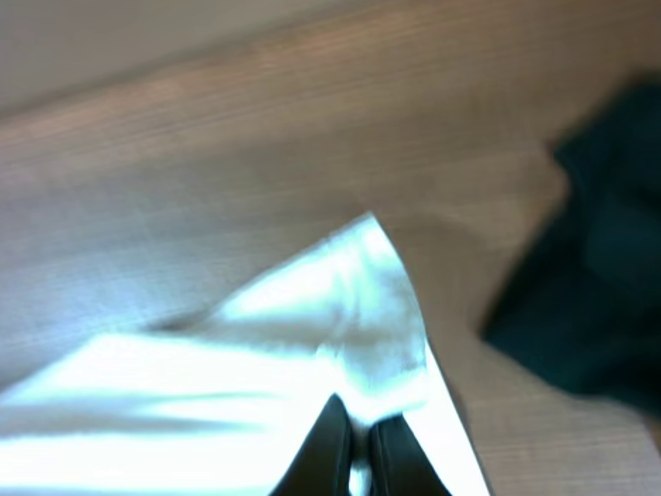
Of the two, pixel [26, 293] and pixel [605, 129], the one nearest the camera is pixel [605, 129].
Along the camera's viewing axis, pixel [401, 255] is 9.3 in out.
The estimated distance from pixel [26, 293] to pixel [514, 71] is 12.1 in.
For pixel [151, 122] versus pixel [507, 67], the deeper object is pixel [151, 122].
